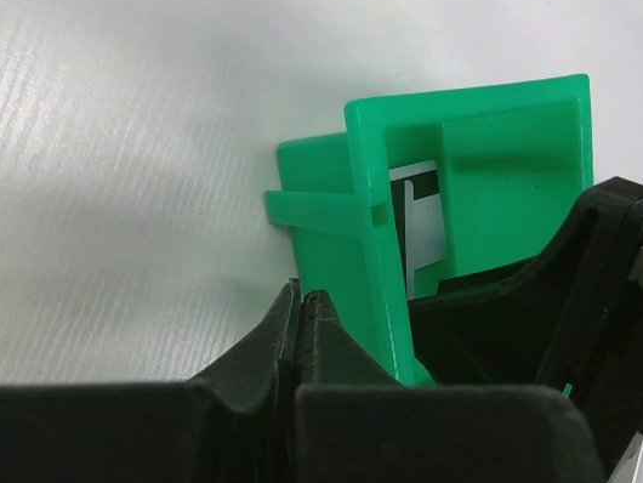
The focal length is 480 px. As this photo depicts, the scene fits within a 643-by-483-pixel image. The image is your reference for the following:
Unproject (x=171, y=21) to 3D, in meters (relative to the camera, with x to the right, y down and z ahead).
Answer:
(-0.058, -0.085, 0.183)

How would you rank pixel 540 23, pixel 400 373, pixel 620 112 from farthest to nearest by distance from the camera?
1. pixel 620 112
2. pixel 540 23
3. pixel 400 373

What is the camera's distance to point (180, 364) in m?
0.198

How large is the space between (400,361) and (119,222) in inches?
4.54

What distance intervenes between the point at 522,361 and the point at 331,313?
0.251 feet

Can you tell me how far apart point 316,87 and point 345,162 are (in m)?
0.074

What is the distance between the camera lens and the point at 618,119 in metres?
0.349

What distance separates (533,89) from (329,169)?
0.275 feet

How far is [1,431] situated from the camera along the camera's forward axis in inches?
1.26

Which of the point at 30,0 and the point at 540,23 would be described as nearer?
the point at 30,0

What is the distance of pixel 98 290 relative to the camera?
0.179 m

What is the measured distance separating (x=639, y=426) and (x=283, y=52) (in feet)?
0.611

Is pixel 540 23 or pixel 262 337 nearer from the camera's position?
pixel 262 337

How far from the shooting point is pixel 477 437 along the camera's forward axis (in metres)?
0.032

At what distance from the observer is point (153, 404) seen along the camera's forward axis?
0.108ft

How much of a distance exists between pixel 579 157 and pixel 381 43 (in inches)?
4.23

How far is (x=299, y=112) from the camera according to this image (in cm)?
21.4

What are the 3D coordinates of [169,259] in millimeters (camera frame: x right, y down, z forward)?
(-61, 7, 191)

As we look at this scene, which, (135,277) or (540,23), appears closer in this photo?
(135,277)

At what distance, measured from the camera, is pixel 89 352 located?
17.9cm

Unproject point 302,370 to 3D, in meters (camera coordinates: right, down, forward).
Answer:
(-0.003, 0.023, 0.083)

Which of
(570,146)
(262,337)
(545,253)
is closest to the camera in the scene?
(262,337)

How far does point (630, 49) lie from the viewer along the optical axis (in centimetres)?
34.9
